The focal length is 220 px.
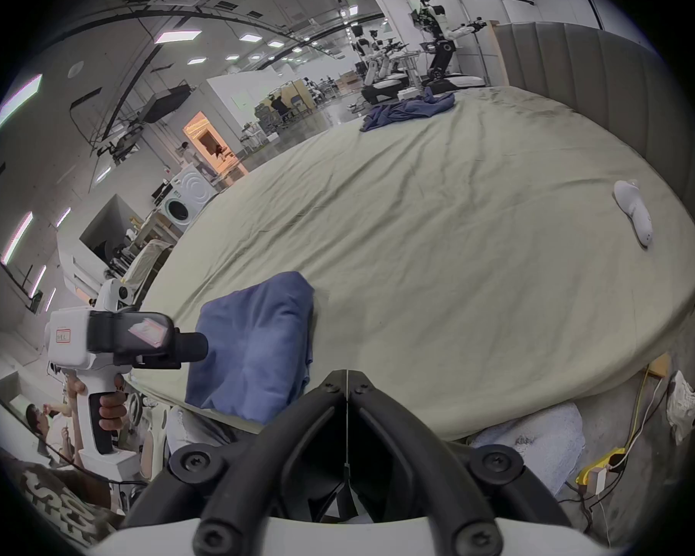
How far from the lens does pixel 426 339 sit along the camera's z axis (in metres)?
0.191

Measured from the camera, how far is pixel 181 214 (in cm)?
243.1

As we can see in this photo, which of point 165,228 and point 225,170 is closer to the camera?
point 165,228

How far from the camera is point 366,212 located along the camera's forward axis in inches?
13.63

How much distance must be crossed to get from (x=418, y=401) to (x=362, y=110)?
420.1 centimetres

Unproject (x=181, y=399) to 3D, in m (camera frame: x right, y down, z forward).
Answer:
(-0.298, 0.216, 0.275)

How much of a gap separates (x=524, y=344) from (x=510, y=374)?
0.030 meters

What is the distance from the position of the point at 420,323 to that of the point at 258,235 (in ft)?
1.331

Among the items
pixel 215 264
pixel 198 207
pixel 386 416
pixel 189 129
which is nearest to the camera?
pixel 386 416

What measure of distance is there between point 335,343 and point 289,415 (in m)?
0.162

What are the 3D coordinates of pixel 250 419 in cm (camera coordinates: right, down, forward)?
(-9.7, 14.0, 17.3)

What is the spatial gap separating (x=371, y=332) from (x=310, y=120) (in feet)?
19.121

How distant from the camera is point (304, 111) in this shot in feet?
17.362

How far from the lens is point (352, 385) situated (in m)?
0.089

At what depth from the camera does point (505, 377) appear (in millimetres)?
139

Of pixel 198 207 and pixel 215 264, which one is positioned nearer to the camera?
pixel 215 264

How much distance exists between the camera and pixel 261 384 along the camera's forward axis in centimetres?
19.1

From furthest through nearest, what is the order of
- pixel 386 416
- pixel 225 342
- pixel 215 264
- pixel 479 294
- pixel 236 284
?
pixel 215 264 > pixel 236 284 > pixel 225 342 > pixel 479 294 > pixel 386 416

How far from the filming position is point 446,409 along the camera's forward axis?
0.147 metres

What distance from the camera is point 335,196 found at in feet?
1.390

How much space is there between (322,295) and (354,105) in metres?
4.623

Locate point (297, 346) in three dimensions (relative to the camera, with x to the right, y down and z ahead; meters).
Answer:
(-0.053, 0.072, 0.218)

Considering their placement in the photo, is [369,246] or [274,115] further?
[274,115]
